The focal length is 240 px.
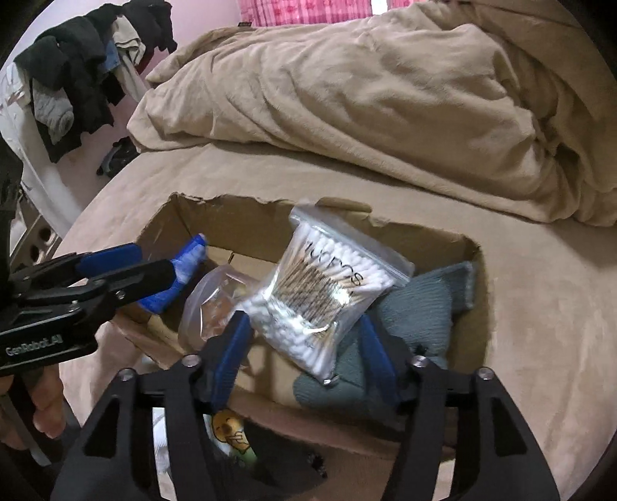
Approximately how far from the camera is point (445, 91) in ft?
0.534

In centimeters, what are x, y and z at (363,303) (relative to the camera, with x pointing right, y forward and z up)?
(3.3, 13.0, -2.9)

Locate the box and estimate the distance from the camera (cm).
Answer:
(474,249), 11.8 cm

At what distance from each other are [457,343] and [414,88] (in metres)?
0.235

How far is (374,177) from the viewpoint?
27.4cm

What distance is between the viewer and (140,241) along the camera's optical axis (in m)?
0.166

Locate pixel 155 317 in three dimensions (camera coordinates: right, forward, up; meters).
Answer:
(-0.142, 0.187, -0.062)

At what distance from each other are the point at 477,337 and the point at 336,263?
3.62 inches

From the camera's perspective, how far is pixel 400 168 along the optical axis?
0.814ft

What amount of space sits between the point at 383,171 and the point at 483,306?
206 millimetres

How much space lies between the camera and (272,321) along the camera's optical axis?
13.0cm

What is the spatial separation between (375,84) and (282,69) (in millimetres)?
135

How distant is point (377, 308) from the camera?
0.449ft

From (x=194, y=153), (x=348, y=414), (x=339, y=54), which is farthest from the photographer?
(x=194, y=153)

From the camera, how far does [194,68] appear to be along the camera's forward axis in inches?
12.78

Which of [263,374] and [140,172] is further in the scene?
[140,172]

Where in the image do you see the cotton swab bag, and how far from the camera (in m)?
(328,287), 0.132 m

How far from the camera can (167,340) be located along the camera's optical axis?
172 millimetres

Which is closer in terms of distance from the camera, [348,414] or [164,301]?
[348,414]
